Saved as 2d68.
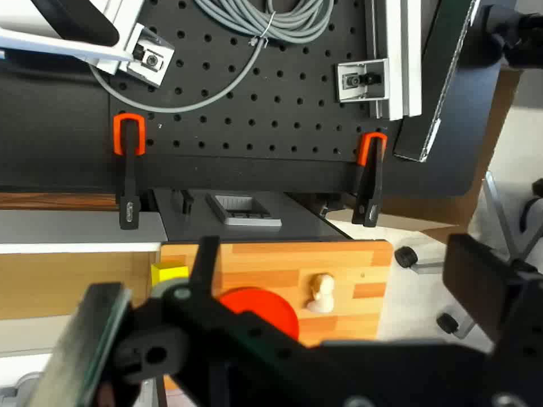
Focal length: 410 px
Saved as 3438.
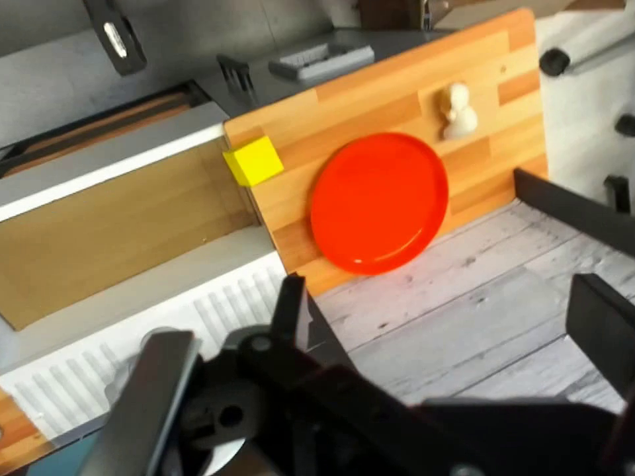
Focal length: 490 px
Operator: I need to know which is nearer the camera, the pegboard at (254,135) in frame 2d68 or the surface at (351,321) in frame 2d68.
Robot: the pegboard at (254,135) in frame 2d68
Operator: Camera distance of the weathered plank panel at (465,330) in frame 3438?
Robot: 48.8 centimeters
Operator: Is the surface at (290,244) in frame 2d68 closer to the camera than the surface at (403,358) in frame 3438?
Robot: no
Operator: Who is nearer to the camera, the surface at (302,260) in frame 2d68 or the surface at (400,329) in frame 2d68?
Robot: the surface at (302,260) in frame 2d68
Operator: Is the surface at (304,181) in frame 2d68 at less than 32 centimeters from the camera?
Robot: no
